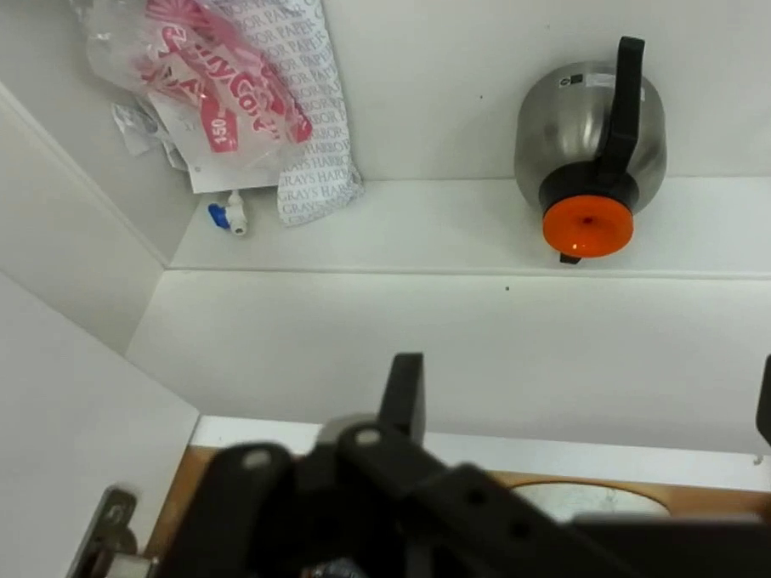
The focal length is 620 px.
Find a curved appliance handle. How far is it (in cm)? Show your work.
Location: (621, 137)
Edge pixels: (611, 182), (638, 38)
Size in the image = sqrt((638 - 611)**2 + (182 - 38)**2) = 147 px
Physical size ~ 13.5 cm
Depth = focal length * physical size / size in the image = 620 * 13.5 / 147 = 56.9 cm
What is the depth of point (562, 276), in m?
0.766
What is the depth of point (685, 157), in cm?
78.5
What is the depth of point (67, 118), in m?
0.687
